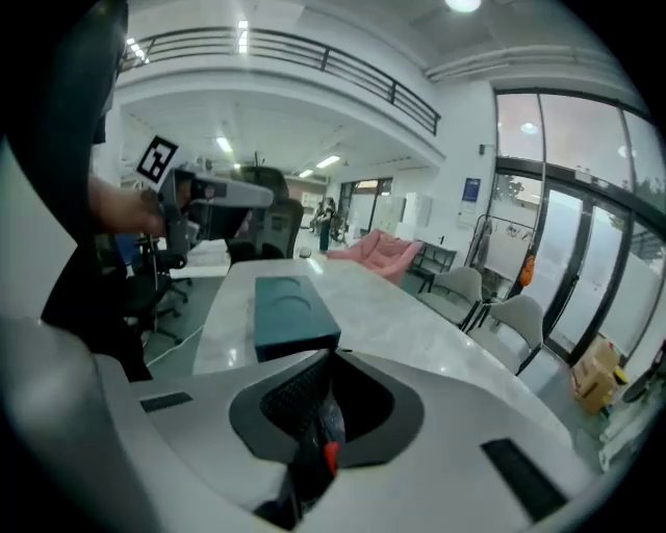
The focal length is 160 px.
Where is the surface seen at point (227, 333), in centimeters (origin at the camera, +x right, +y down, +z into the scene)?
(-23.9, 14.1, 30.2)

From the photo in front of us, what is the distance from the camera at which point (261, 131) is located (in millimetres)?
2479

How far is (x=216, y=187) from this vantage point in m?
0.156

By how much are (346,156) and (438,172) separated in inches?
95.47

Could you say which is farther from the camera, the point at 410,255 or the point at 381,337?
the point at 410,255

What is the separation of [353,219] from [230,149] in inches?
166.63

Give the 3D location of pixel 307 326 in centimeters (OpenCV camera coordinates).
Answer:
(-4.8, 10.2, 27.9)

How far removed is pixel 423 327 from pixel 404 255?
104.4cm

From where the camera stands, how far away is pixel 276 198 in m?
0.707

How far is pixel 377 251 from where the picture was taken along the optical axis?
1657 millimetres

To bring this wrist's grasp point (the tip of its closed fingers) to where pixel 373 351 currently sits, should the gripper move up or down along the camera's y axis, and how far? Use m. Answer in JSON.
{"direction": "down", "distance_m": 0.129}

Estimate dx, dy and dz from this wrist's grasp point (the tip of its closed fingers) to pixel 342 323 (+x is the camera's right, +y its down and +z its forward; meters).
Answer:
(0.032, 0.085, 0.297)

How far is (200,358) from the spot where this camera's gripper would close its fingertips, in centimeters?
30.3

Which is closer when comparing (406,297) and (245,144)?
(406,297)

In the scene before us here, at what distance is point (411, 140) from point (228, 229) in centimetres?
324.9

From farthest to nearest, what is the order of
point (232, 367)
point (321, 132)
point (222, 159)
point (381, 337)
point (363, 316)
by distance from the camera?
point (222, 159), point (321, 132), point (363, 316), point (381, 337), point (232, 367)

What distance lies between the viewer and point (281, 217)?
0.769 m

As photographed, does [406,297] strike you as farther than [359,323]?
Yes

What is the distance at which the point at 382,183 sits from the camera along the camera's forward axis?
14.158ft

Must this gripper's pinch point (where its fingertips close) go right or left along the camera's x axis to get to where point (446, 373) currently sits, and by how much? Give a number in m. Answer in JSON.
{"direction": "right", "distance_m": 0.268}

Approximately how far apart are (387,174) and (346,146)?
4.706ft

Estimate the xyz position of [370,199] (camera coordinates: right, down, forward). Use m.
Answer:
(1.218, -2.320, 4.736)

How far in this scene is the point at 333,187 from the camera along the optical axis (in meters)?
5.271

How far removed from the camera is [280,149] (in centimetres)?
348.4

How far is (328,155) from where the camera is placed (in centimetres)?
371.3

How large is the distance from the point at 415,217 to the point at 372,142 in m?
1.844

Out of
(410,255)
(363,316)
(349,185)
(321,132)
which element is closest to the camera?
(363,316)
